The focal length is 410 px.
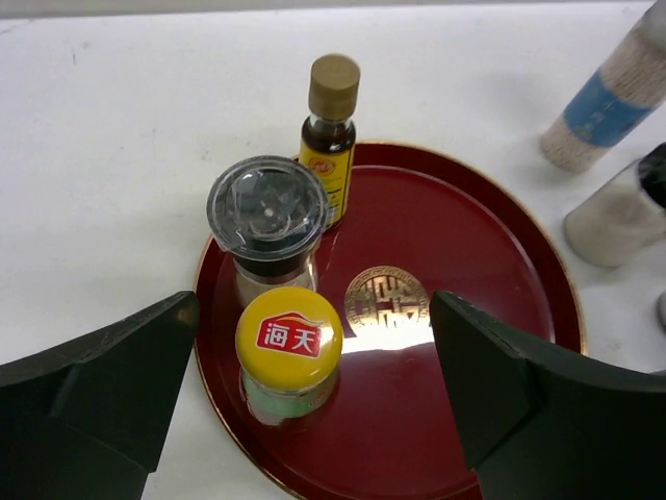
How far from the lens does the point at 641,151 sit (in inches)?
16.95

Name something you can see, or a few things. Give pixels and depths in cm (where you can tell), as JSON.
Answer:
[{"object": "yellow-capped jar", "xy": [288, 339], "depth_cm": 12.3}, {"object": "clear-capped grinder", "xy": [269, 208]}, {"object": "round dark-red tray", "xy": [468, 260], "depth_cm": 35.5}, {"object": "tan cap", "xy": [334, 88], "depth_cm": 22.2}]

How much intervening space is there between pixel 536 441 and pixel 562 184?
1.305ft

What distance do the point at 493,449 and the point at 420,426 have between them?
0.218 m

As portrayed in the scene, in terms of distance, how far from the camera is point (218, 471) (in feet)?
0.903

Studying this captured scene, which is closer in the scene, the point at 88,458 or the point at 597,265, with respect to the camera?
the point at 88,458

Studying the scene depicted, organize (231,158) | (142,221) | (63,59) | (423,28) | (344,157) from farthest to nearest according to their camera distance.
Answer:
1. (423,28)
2. (63,59)
3. (231,158)
4. (142,221)
5. (344,157)

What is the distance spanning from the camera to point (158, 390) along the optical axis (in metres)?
0.117

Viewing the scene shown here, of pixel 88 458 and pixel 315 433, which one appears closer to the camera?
pixel 88 458

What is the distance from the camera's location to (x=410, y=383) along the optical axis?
308 mm

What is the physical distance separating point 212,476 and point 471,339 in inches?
9.38

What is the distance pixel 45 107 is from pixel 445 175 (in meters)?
0.394

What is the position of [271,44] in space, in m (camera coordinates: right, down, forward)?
(-0.061, -0.238, 0.454)

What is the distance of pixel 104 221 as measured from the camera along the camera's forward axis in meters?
0.346

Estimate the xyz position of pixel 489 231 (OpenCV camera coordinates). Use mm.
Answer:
(150, -22, 369)

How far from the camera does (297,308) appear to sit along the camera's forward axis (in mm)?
127

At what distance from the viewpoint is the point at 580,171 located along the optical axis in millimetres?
410

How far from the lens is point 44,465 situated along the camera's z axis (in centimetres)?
7.2
